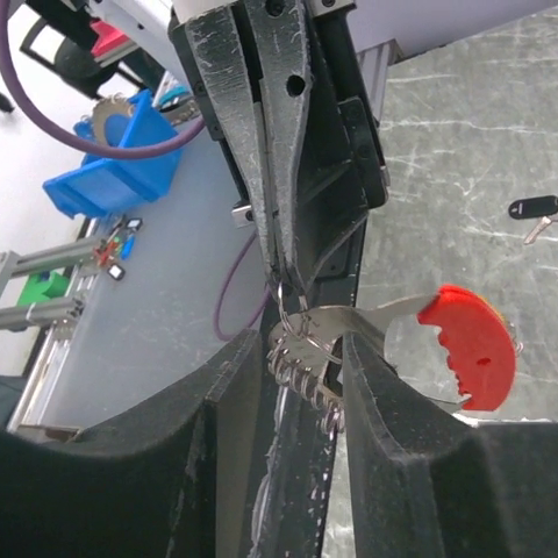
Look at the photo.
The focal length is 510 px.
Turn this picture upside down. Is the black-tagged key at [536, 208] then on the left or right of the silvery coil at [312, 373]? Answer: left
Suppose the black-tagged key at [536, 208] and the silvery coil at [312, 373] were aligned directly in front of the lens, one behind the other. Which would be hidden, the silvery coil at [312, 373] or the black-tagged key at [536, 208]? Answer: the black-tagged key
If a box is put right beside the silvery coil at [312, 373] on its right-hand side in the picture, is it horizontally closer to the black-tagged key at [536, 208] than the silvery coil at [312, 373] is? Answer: yes
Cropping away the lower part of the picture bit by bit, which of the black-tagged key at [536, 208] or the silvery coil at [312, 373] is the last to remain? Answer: the black-tagged key
